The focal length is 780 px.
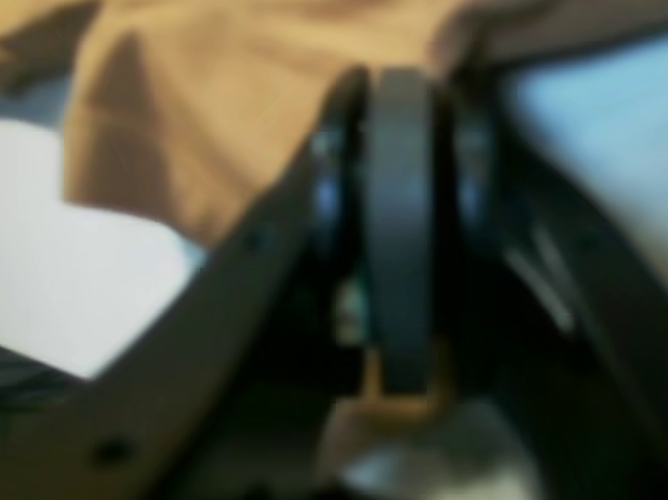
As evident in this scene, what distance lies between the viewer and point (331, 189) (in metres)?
0.10

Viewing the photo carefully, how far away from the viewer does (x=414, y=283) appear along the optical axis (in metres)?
0.09

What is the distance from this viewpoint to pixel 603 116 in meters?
0.11

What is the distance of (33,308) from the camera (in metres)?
0.27

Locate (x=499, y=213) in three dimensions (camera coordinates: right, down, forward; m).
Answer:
(0.020, -0.005, 0.092)

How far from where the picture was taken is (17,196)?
0.933 feet

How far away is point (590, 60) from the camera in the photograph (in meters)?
0.12

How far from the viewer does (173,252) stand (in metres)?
0.21

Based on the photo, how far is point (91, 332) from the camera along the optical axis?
0.24 m

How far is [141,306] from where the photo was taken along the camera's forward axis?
0.722 ft
